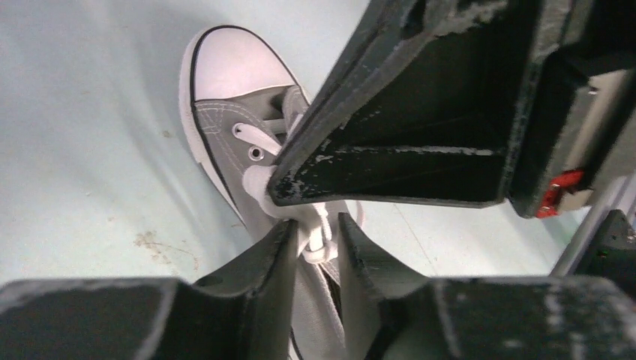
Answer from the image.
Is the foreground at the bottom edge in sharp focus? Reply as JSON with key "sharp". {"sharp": false}
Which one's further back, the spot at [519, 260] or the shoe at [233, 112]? The spot at [519, 260].
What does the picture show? A dark gripper is positioned over a grey canvas shoe with a white toe and white laces, lying on a pale surface.
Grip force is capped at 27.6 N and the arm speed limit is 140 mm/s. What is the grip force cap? The grip force cap is 27.6 N.
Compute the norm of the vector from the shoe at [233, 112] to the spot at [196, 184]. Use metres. 0.060 m.
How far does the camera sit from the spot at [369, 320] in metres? 0.062 m.
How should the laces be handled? Grip the laces gently and pull slowly so they don't snag or tighten.
